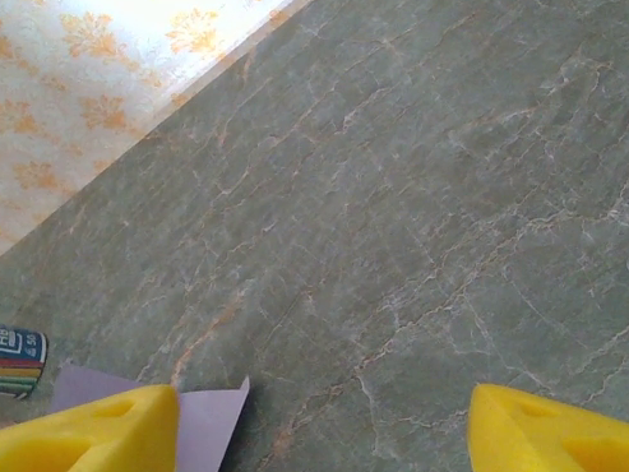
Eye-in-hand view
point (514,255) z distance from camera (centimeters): 23.6
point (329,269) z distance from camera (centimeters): 30.6
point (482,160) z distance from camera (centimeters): 26.6
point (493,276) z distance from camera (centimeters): 24.0
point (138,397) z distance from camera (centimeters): 8.5
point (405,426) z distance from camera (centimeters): 24.1
